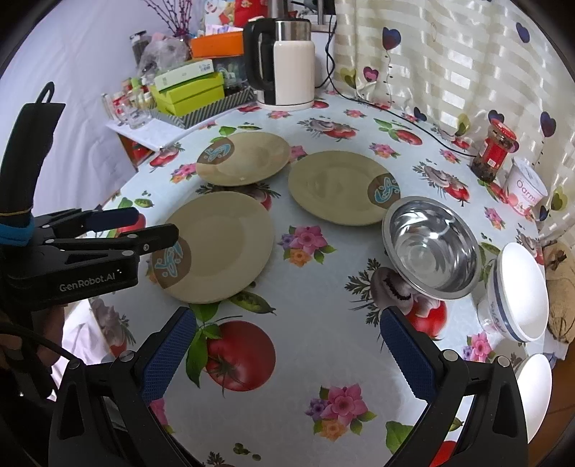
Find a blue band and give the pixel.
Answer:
(498, 299)

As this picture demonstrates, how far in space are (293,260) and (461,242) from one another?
200mm

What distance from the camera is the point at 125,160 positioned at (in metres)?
0.857

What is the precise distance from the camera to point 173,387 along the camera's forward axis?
6.21 inches

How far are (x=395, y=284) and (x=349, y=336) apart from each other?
0.075m

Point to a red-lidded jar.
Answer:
[494, 151]

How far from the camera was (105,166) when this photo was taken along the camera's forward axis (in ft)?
2.548

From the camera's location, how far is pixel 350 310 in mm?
199

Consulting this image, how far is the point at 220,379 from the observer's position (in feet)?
0.542

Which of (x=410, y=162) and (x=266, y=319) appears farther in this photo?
(x=410, y=162)

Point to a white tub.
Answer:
[526, 187]

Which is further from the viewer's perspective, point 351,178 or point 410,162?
point 410,162

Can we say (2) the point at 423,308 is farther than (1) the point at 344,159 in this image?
No

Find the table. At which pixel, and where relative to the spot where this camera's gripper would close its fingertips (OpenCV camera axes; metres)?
[323, 359], offset (0.031, 0.065, 0.045)

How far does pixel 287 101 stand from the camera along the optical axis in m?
0.428

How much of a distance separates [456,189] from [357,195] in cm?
20.8

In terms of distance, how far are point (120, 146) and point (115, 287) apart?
1143 mm

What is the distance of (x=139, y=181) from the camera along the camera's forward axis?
1.094 ft

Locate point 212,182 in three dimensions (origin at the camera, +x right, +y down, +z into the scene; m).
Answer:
(-0.103, -0.086, 0.286)

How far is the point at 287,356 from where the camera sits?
0.177 m

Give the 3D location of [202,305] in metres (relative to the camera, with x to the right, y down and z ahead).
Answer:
(-0.086, 0.061, 0.207)
